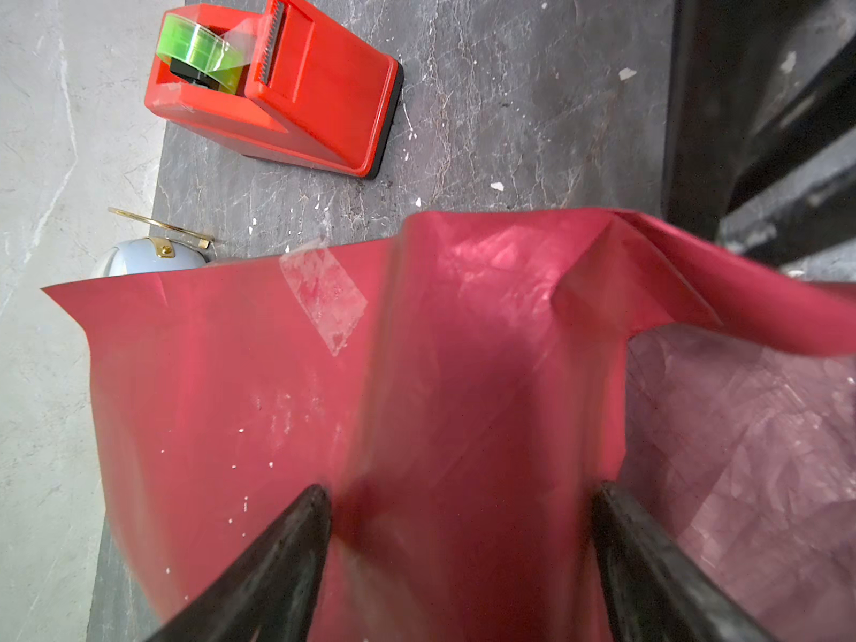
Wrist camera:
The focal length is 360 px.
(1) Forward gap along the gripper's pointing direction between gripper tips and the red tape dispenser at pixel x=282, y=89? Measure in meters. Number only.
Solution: 0.12
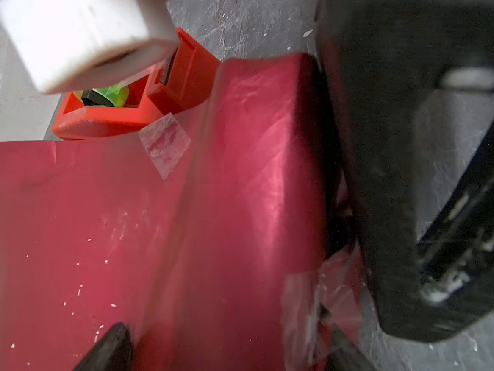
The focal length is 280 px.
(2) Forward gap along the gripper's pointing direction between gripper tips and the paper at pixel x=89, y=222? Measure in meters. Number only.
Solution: 0.05
